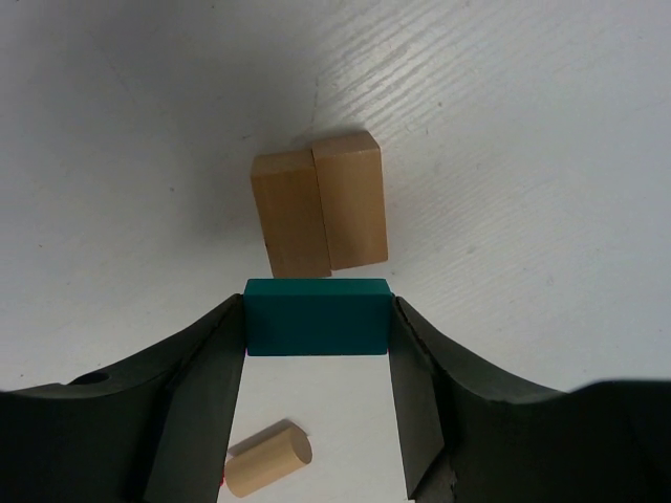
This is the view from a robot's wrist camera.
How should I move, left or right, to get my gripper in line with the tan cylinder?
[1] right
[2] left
[2]
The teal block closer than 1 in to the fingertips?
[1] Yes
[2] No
[1]
